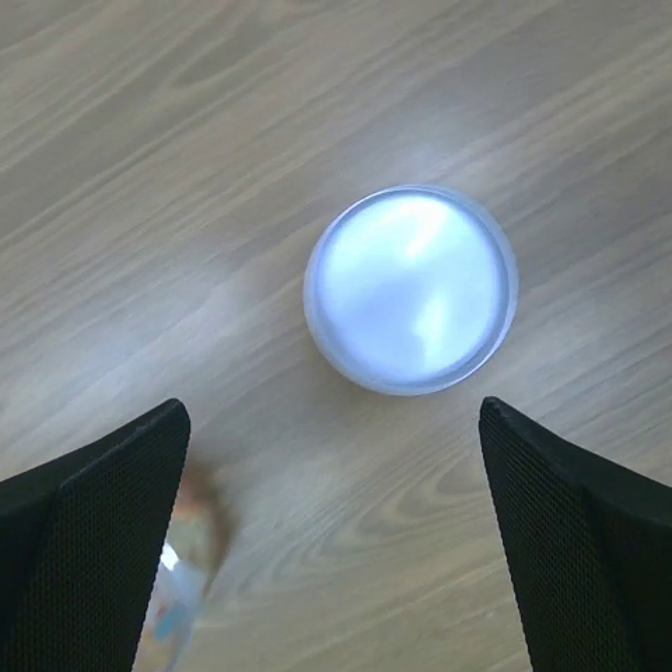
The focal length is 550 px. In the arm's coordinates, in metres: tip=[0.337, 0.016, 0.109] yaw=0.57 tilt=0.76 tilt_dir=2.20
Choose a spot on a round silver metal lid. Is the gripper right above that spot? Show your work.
Round silver metal lid: pixel (412, 272)
Spot straight below the gripper: (350, 360)
Offset right in the picture ≈ 0.027 m
Offset up in the picture ≈ 0.038 m
Picture right, in the arm's axes = (cos(yaw), sin(yaw)) = (cos(0.57), sin(0.57)) = (0.842, 0.540)
Picture up, in the arm's axes = (-sin(yaw), cos(yaw)) = (-0.540, 0.842)
Move = offset right * picture right + offset up * picture up = 0.027 * (0.842, 0.540) + 0.038 * (-0.540, 0.842) = (0.002, 0.047) m
Goal = tip + move = (0.337, 0.016) + (0.002, 0.047) = (0.339, 0.063) m
Length of the move = sqrt(0.002^2 + 0.047^2) = 0.047 m
Lined up (within 0.02 m)? 0.047 >= 0.02, so no
